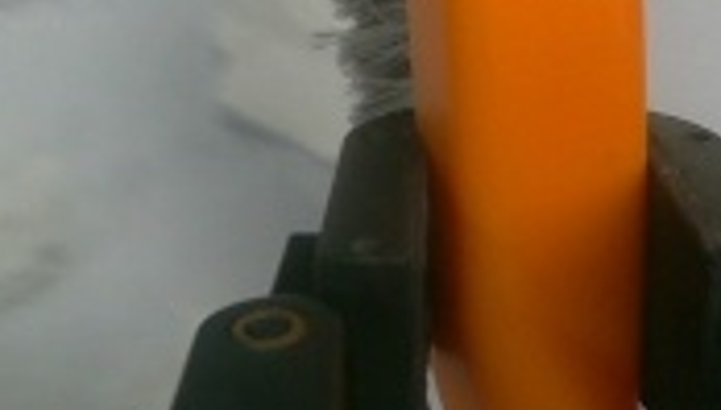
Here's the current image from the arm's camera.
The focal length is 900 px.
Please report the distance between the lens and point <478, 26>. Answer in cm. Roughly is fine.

8 centimeters

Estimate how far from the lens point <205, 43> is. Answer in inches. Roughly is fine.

8 inches

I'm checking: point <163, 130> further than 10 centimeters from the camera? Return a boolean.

true

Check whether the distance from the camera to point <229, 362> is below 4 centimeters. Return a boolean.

false

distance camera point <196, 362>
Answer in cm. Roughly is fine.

7 centimeters

